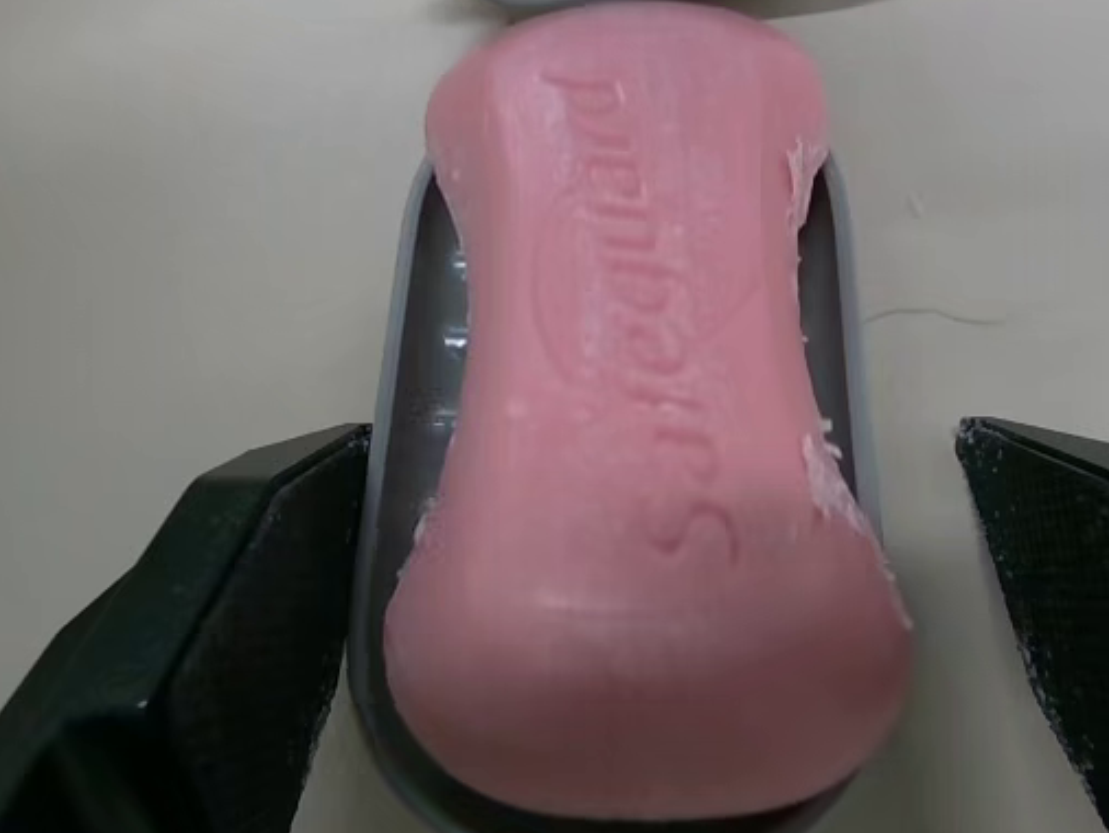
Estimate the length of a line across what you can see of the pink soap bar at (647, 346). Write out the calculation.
Real size ≈ 8.2 cm
Opposite edges: (647, 5), (647, 818)
Size in pixels = 818 - 5 = 813 px
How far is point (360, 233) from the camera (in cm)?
11.4
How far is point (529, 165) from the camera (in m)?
0.089
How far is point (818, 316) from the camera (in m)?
0.102
